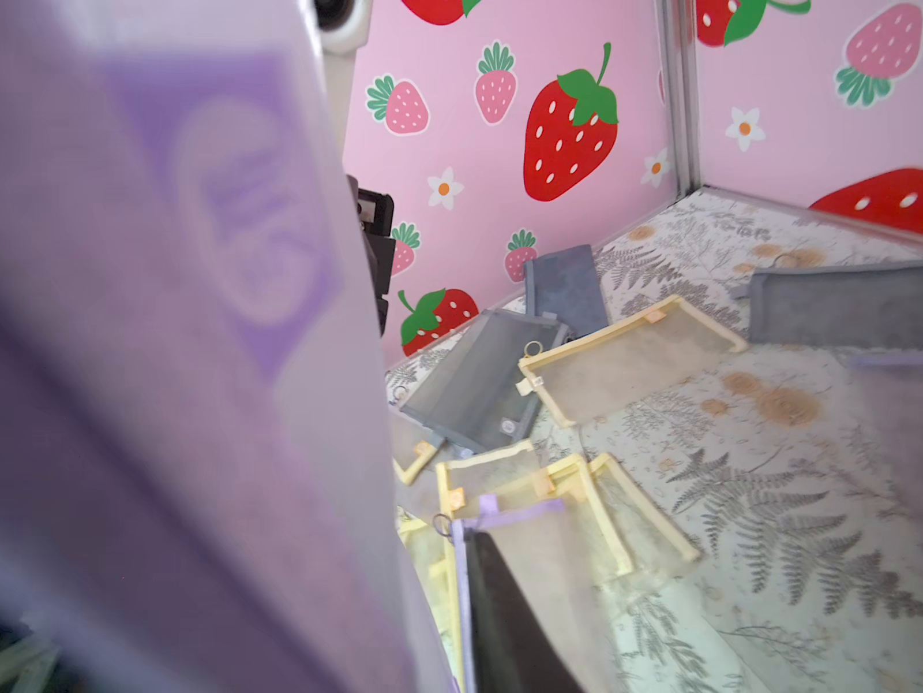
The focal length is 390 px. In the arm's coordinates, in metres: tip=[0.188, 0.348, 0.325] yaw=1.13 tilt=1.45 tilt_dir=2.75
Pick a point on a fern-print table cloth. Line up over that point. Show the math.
Fern-print table cloth: at (794, 468)
Going straight down, the gripper lands: below the image
Error right in the image ≈ 0.225 m
Error up in the image ≈ 0.172 m
Image right, in the arm's axes = (cos(yaw), sin(yaw)) = (cos(1.13), sin(1.13)) = (0.427, 0.904)
Image up, in the arm's axes = (-sin(yaw), cos(yaw)) = (-0.904, 0.427)
Move = error right × image right + error up × image up = 0.225 × (0.427, 0.904) + 0.172 × (-0.904, 0.427) = (-0.059, 0.277) m
Goal = tip + move = (0.188, 0.348) + (-0.059, 0.277) = (0.129, 0.625) m
Distance to move = √((-0.059)² + 0.277²) = 0.283 m
Already lined up (within 0.02 m)? 0.283 ≥ 0.02, so no
